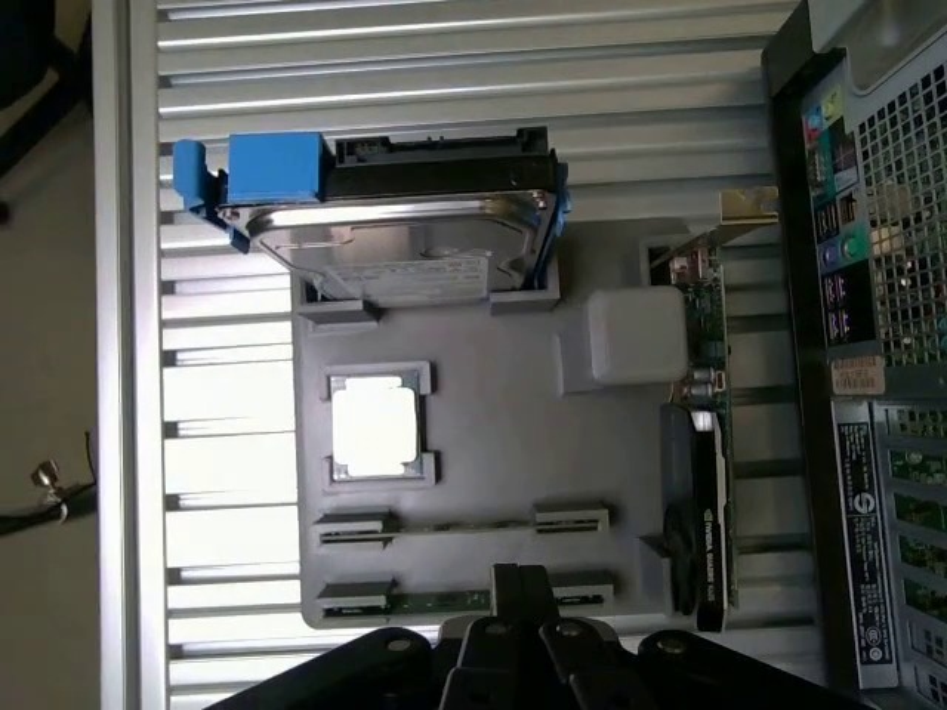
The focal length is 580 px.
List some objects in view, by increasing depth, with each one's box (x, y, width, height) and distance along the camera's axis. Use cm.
- green circuit board card: [670, 247, 68, 359]; 23.9 cm
- gray plastic tray: [294, 229, 375, 397]; 30.8 cm

